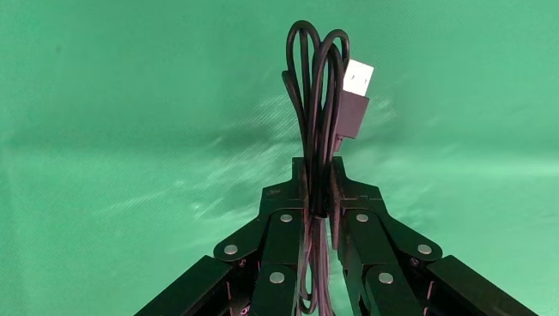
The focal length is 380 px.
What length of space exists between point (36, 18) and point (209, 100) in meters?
0.089

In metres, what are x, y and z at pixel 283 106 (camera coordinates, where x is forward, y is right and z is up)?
(0.199, 0.002, 0.027)

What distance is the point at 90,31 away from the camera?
0.188 m

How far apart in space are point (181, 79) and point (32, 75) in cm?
7.2

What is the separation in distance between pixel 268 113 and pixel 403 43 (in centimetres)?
8.1

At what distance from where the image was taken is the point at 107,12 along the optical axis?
18.7 cm

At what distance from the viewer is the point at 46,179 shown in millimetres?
198

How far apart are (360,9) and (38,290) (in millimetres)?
231

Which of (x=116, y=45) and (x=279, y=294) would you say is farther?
(x=116, y=45)

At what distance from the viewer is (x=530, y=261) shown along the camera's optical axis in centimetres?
22.4

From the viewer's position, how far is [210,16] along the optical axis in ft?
0.626

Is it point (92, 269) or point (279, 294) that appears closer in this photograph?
point (279, 294)

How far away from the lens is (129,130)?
0.644ft

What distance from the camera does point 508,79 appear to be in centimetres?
20.3

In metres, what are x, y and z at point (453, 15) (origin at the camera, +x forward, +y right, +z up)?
(0.196, 0.093, 0.076)

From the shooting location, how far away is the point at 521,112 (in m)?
0.207

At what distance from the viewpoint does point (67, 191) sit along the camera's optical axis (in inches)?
7.86

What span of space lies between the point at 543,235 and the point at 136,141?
0.245 metres

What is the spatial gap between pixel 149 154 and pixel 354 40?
0.123 meters

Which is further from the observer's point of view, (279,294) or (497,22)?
(497,22)

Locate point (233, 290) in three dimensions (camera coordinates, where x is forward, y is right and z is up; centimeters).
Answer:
(9.6, -1.2, -3.4)
